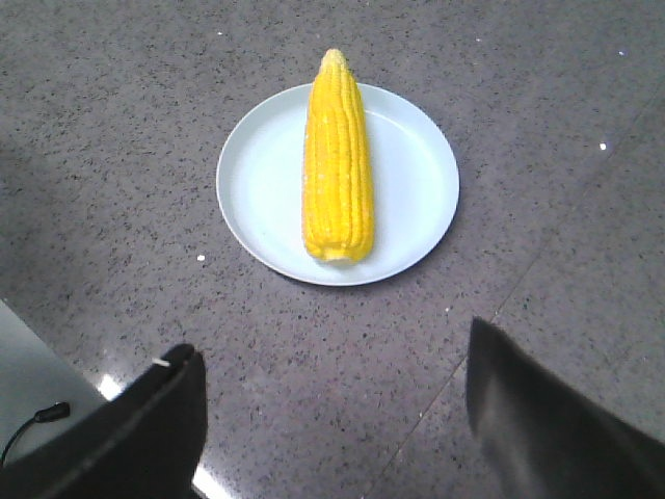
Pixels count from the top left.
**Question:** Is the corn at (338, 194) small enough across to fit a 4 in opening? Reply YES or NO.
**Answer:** YES.

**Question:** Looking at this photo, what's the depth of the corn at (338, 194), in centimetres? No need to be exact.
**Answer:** 35

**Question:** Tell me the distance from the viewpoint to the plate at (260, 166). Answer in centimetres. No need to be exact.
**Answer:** 41

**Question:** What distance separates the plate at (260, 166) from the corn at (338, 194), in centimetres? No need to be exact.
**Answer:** 9

